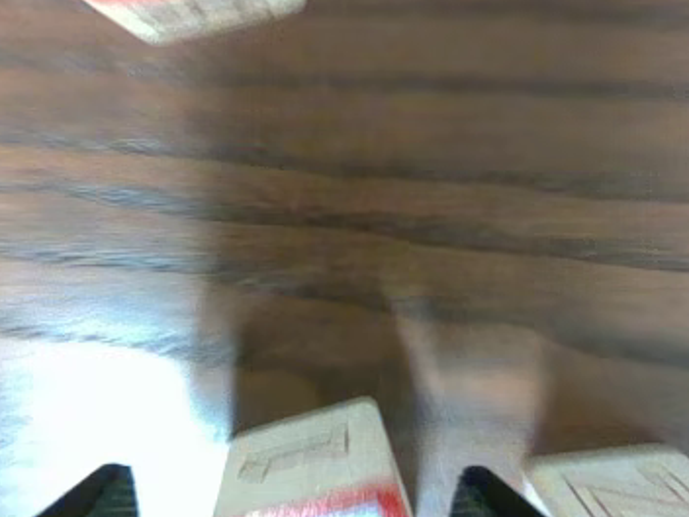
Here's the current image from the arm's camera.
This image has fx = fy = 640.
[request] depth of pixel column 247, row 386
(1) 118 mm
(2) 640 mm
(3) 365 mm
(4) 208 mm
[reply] (1) 118 mm
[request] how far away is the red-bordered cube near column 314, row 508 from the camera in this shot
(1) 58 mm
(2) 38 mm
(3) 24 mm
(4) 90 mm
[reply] (4) 90 mm
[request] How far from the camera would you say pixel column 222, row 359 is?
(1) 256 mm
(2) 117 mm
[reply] (2) 117 mm
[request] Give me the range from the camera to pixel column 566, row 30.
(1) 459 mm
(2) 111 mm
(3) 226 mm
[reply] (2) 111 mm
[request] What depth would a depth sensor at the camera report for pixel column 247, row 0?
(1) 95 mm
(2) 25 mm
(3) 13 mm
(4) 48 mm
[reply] (1) 95 mm
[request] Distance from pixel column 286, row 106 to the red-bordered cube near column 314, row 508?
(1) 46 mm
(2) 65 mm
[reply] (2) 65 mm
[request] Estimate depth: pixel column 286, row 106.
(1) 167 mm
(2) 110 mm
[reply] (2) 110 mm
